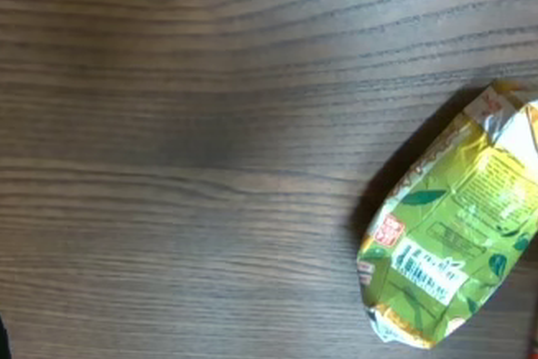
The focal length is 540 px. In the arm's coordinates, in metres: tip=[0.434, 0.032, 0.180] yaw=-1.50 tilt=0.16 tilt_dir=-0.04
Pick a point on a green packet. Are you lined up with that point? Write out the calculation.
Green packet: pixel (466, 208)
Spot straight below the gripper: (272, 108)
Error right in the picture ~ 0.090 m
Error up in the picture ~ -0.035 m
Picture right, in the arm's axes = (cos(yaw), sin(yaw)) = (cos(-1.50), sin(-1.50)) = (0.071, -0.997)
Picture up, in the arm's axes = (-sin(yaw), cos(yaw)) = (0.997, 0.071)
Move = error right * picture right + error up * picture up = 0.090 * (0.071, -0.997) + (-0.035) * (0.997, 0.071) = (-0.029, -0.092) m
Goal = tip + move = (0.434, 0.032) + (-0.029, -0.092) = (0.405, -0.060) m
Length of the move = sqrt((-0.029)**2 + (-0.092)**2) = 0.096 m
Lined up (within 0.02 m)? 0.096 >= 0.02, so no
